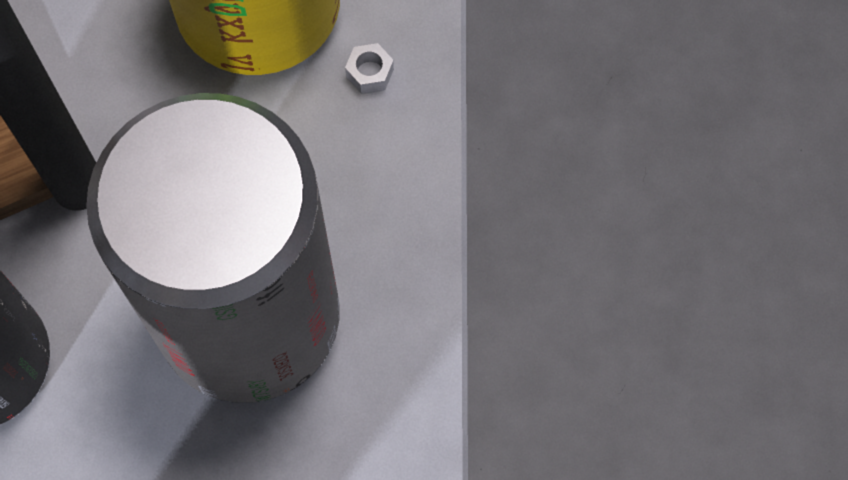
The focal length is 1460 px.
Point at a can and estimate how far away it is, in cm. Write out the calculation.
Position in the image: (219, 243)
Edge pixels: (132, 305), (317, 186)
Size in the image = √((317 − 132)² + (305 − 186)²) = 220 px
Real size ≈ 6.5 cm
Distance = focal length × real size / size in the image = 1460 × 6.5 / 220 = 43.1 cm
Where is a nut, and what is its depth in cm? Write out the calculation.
Position in the image: (369, 56)
Edge pixels: (346, 72), (393, 64)
Size in the image = √((393 − 346)² + (72 − 64)²) = 48 px
Real size ≈ 1.8 cm
Distance = focal length × real size / size in the image = 1460 × 1.8 / 48 = 54.8 cm
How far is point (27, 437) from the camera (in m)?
0.514
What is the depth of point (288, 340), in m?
0.463
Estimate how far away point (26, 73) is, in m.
0.444
